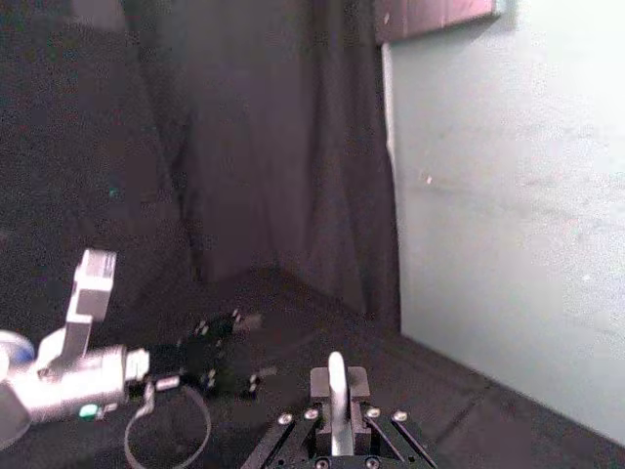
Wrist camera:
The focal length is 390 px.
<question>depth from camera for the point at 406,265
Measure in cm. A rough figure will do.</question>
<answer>about 98 cm</answer>
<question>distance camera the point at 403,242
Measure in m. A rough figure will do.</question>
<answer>about 0.97 m</answer>
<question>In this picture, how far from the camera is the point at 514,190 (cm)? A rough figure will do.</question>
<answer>about 71 cm</answer>
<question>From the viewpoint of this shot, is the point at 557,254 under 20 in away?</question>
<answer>no</answer>
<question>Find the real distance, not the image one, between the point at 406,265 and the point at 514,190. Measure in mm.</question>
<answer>about 341 mm</answer>
